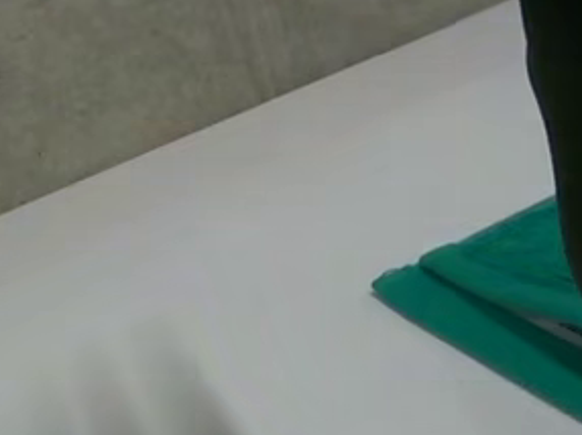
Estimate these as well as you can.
What's the z-distance of the point at (485, 15) from the camera? Measure in centimeters. Reply in plain English.
Answer: The point at (485, 15) is at a depth of 73.6 centimetres.
How far back from the point at (532, 179) is the point at (127, 9) along the optical axis? Measure in centimeters. Reply in plain English.
Answer: With the point at (532, 179) set to zero depth, the point at (127, 9) sits at 19.7 centimetres.
Camera-to-point at (375, 141) range? Measure in centimeters. Reply in plain English.
Answer: The point at (375, 141) appears at a camera distance of 53.5 centimetres.
